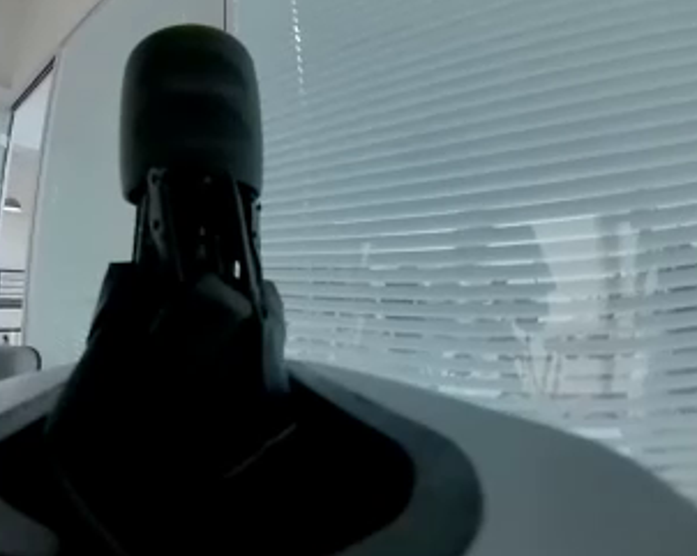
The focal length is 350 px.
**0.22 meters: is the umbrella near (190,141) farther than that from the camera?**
No.

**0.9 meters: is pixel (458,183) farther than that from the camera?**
No.

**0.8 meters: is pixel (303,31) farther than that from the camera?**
No.

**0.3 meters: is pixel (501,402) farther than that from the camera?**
Yes.

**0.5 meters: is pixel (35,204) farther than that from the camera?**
Yes.

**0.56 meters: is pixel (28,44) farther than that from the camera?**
Yes.

